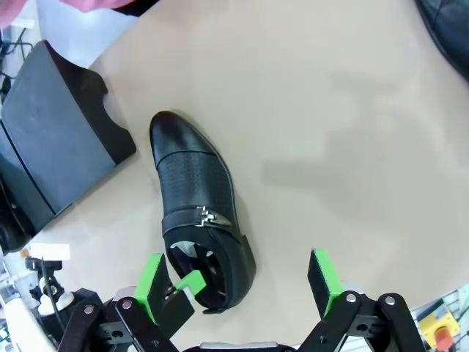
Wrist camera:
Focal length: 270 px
How wide do my fingers need to spread to hold the black textured shoe near x=204, y=240 in centimeters?
Answer:
9.2 centimetres
